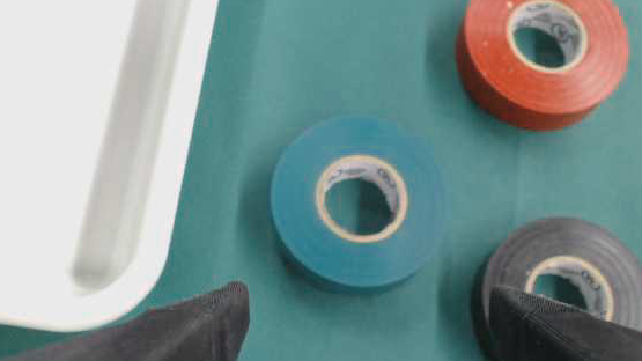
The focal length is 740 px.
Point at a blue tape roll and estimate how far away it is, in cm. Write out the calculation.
Position in the image: (368, 148)
Edge pixels: (272, 204), (443, 204)
Span in the image = 443 − 272 = 171 px
Physical span ≈ 6.9 cm
Distance = focal length × physical span / span in the image = 740 × 6.9 / 171 = 29.9 cm
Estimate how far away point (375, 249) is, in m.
0.287
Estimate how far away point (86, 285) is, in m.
0.282
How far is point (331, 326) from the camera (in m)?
0.293
